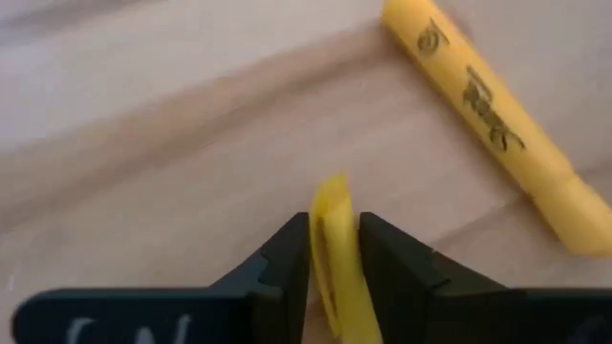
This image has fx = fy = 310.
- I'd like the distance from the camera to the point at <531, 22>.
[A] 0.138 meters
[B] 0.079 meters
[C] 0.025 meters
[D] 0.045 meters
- [A]
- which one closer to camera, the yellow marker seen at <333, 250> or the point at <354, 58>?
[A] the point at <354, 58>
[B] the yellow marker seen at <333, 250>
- [B]
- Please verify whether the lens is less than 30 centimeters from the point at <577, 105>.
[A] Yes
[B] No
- [A]
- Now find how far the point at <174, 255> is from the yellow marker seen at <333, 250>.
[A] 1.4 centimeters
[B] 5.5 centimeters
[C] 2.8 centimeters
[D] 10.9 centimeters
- [B]
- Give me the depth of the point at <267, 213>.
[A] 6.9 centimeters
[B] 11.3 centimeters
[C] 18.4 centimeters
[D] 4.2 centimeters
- [B]
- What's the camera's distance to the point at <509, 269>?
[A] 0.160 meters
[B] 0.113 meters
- [B]
